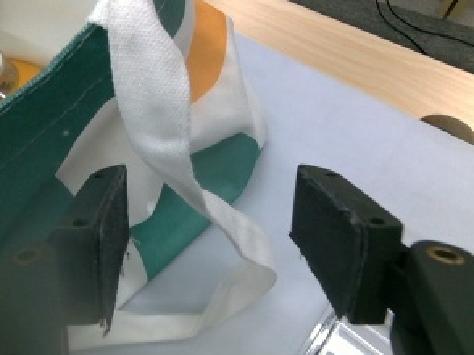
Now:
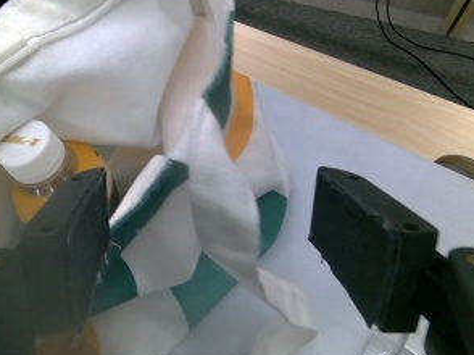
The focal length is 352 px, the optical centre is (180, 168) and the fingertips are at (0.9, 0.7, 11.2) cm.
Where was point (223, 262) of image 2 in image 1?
[153, 157]
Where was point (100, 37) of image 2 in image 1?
out of view
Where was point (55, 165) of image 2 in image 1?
out of view
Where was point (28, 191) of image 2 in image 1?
out of view
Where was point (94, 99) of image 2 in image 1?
[39, 7]
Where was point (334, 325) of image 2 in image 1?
[299, 278]
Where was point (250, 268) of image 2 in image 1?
[183, 168]
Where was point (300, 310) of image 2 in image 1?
[258, 248]
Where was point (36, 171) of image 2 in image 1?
out of view
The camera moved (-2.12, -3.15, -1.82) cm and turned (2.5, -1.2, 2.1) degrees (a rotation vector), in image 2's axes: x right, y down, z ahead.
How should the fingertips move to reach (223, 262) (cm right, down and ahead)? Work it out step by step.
Same point in image 1: (153, 157)
Lens distortion: small
Corrected for the turn = (153, 157) rotated by (-2.5, 1.2, -2.1) degrees = (160, 173)
Disparity in y = 173 - 262 = -89 px
Pixels from centre = 173 - 168 = 5 px
Depth = (focal length * move down - pixels from centre * move ahead) / disparity = (352 * (-3.15) - 5 * (-1.82)) / (-89) = (-1108.8 - (-9.1)) / (-89) = -1099.7 / (-89) = 12.4 cm
Right of the camera = (x - centre x) * depth / focal length = (223 - 180) * 12.4 / 352 = 1.5 cm
Down from the camera = (y - centre y) * depth / focal length = (262 - 168) * 12.4 / 352 = 3.3 cm
From the fingertips = (right, down, depth) - fingertips = (1.5, 3.3, 12.4) - (0.9, 0.7, 11.2) = (0.6, 2.6, 1.2) cm
Between the fingers? no
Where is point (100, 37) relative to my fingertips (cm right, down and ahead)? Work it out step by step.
Same point in image 1: out of view, so can't triangulate
Depth: about 18.3 cm
Right of the camera = (x - centre x) * depth / focal length = (100 - 180) * 18.3 / 352 = -4.2 cm
Down from the camera = (y - centre y) * depth / focal length = (37 - 168) * 18.3 / 352 = -6.8 cm
From the fingertips = (right, down, depth) - fingertips = (-4.2, -6.8, 18.3) - (0.9, 0.7, 11.2) = (-5.1, -7.5, 7.1) cm
Between the fingers? no
